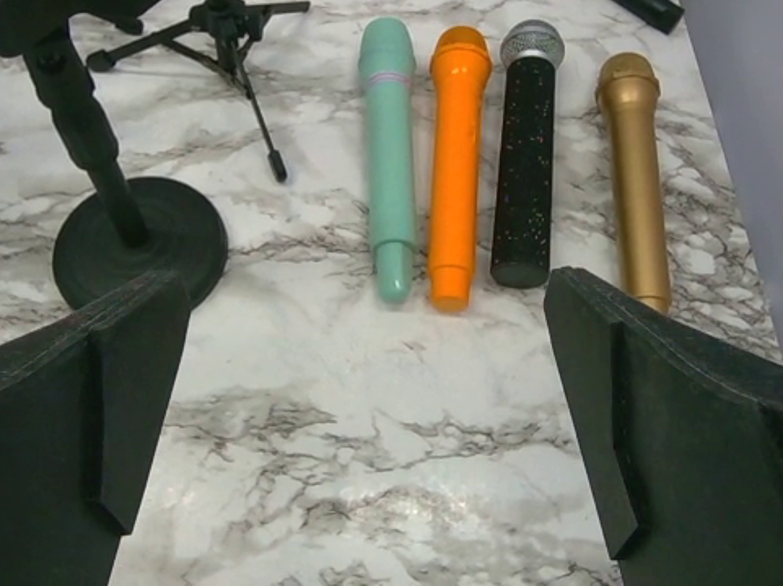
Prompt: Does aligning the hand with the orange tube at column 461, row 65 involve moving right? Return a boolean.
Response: true

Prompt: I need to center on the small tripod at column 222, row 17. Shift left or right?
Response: left

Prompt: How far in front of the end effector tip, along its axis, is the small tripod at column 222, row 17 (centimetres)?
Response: ~31.0 centimetres

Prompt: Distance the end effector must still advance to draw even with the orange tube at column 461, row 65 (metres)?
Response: ~0.315 metres

